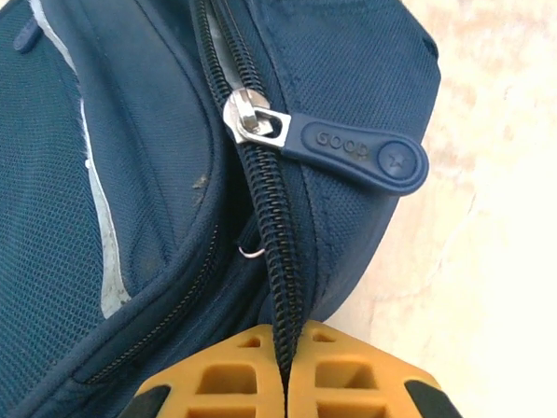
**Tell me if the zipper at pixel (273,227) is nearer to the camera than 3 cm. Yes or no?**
No

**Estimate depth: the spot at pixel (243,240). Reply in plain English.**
From the viewpoint of this photo, the spot at pixel (243,240) is 9.6 cm away.

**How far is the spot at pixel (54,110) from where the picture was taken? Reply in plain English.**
Measured from the camera, the spot at pixel (54,110) is 14.9 cm away.

